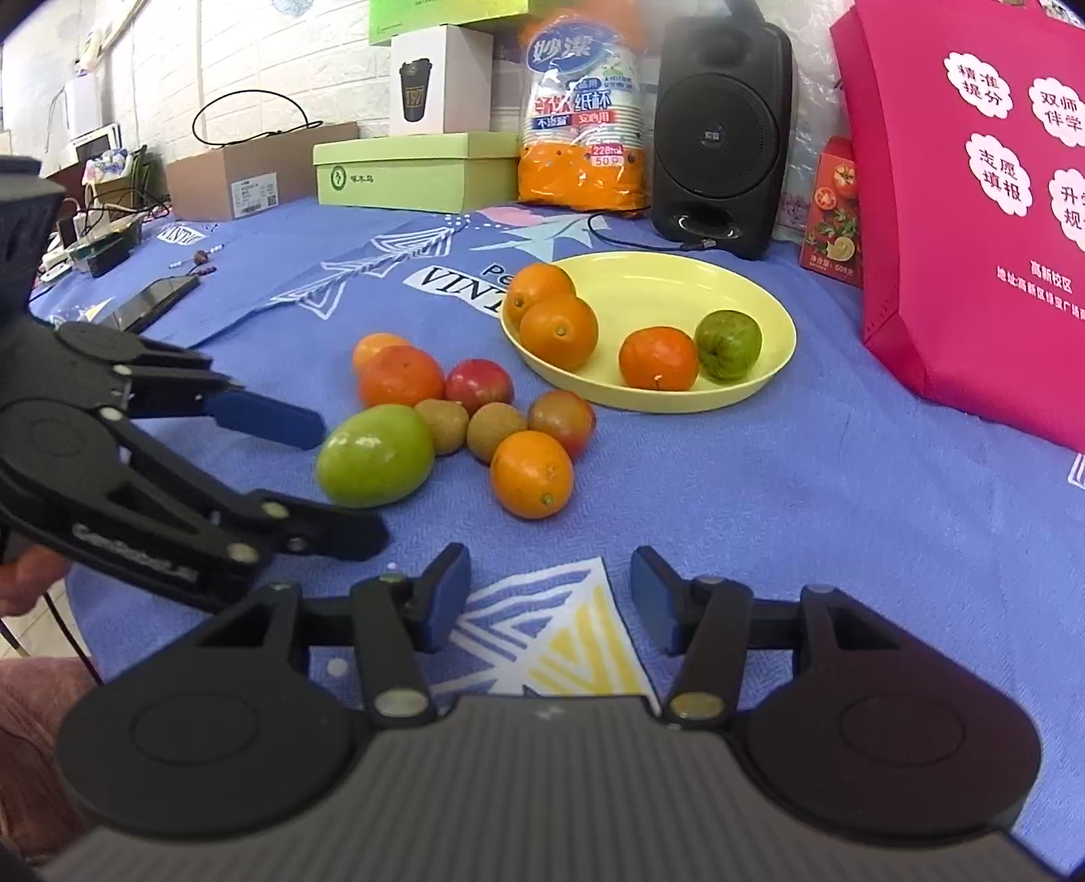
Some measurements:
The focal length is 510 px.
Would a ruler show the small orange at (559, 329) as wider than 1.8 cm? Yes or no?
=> yes
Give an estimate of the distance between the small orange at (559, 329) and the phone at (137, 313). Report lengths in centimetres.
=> Somewhere around 39.8 cm.
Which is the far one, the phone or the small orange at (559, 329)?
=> The phone is further.
